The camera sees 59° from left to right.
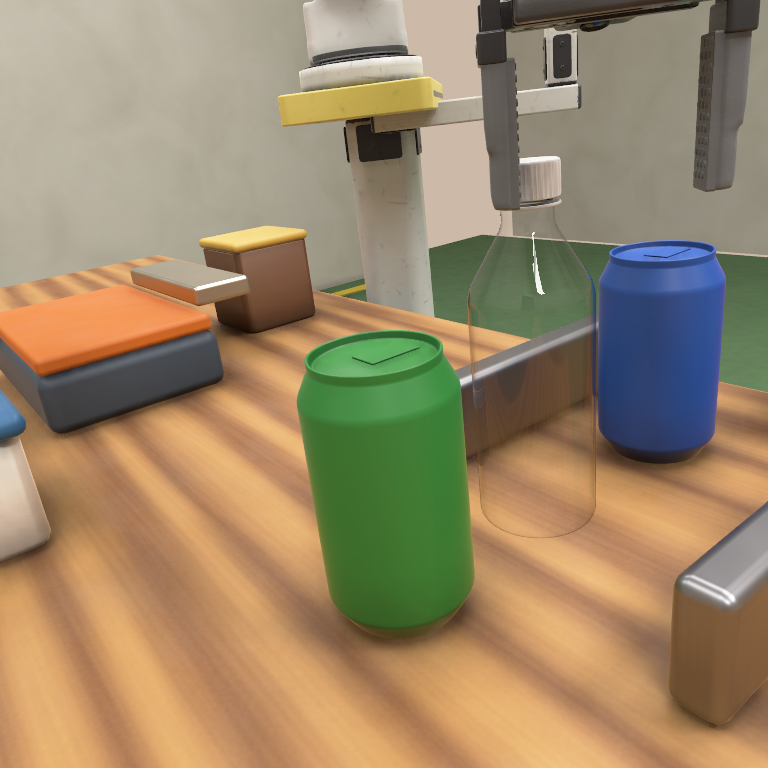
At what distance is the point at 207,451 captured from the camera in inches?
18.85

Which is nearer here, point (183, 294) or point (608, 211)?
point (183, 294)

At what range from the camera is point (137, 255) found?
11.957 ft

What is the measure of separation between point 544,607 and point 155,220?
3743mm

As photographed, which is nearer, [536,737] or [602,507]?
[536,737]

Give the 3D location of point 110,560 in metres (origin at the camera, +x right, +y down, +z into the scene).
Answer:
(-0.147, 0.095, 0.365)

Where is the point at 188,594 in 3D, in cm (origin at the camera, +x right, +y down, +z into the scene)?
(-9.5, 10.3, 33.0)

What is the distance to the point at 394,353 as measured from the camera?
0.266 meters

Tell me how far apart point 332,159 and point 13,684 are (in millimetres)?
4241

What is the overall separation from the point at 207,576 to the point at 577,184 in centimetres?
495.7

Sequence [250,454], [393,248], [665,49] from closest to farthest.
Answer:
[250,454] < [393,248] < [665,49]

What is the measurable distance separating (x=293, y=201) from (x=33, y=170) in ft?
4.719

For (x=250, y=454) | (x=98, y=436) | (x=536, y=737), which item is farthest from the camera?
(x=98, y=436)

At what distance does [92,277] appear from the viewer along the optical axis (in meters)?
1.208

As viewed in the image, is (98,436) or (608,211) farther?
(608,211)

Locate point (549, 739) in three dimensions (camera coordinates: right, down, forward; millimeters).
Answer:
(57, 122, 233)

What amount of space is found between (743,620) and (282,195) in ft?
13.519

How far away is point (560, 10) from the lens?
0.757ft

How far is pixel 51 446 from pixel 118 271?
0.796m

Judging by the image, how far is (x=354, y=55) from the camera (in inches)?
28.64

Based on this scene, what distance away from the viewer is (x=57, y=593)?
0.342 metres

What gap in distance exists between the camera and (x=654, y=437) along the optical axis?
0.381 metres

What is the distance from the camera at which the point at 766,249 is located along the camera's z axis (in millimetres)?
3944
